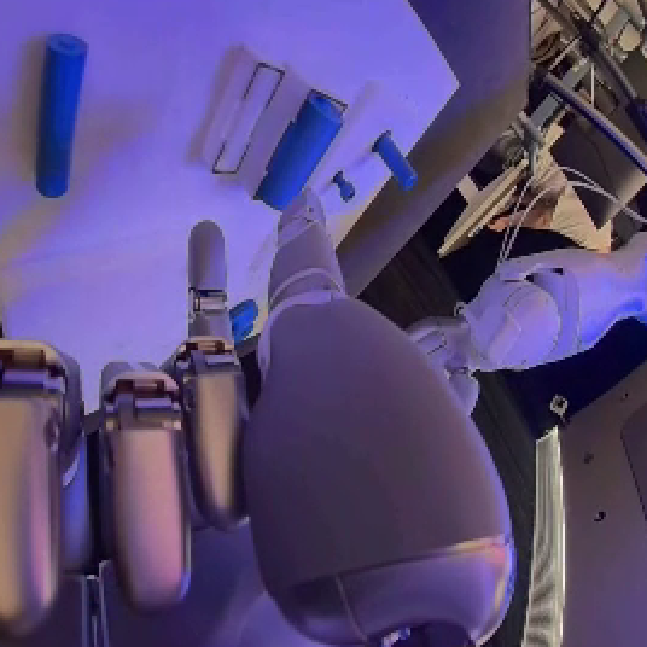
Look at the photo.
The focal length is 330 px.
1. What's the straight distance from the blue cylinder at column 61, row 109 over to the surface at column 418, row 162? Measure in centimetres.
41.9 cm.
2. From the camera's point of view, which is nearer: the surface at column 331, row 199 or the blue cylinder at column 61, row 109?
The blue cylinder at column 61, row 109.
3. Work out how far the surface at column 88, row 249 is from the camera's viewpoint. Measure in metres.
0.142 m.
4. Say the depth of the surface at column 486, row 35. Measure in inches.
10.5 in.
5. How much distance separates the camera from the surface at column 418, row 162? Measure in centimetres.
41.5 cm.
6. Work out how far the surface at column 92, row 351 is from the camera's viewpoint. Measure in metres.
0.207 m.
